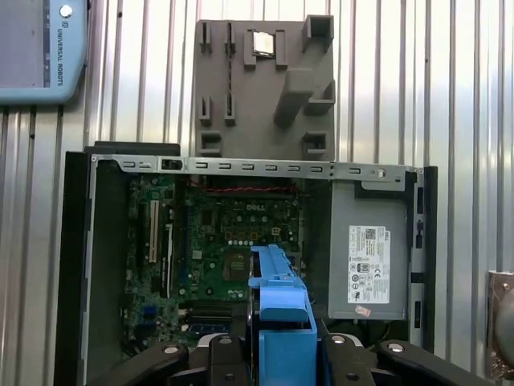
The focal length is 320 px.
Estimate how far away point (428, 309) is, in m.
0.31
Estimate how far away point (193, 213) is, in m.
0.46
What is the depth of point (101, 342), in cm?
34.5
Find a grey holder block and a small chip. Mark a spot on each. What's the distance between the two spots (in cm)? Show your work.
Grey holder block: pixel (261, 89), depth ≈ 47.5 cm
Small chip: pixel (265, 42), depth ≈ 47.0 cm
Gap across the image ≈ 6.9 cm
Depth gap = 47.5 - 47.0 = 0.5 cm
Total distance = √(gap across the image² + depth gap²) = √(6.9² + 0.5²) = 6.9 cm
